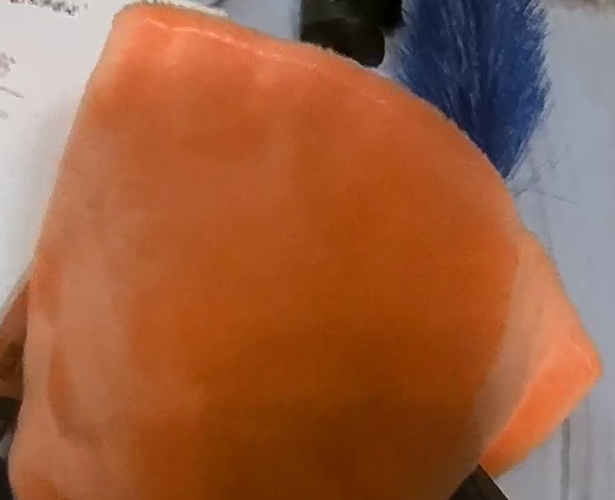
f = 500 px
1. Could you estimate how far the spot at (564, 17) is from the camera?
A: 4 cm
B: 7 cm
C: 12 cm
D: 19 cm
D
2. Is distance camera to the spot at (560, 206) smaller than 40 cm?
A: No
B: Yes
B
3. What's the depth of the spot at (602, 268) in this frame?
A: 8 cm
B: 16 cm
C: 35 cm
B
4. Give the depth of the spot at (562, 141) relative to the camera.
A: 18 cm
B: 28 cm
A
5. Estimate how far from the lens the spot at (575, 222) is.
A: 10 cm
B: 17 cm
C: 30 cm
B
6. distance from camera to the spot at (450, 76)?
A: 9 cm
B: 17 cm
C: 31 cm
B
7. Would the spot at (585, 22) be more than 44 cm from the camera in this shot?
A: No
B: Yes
A
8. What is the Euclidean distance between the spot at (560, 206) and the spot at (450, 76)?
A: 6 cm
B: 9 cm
A
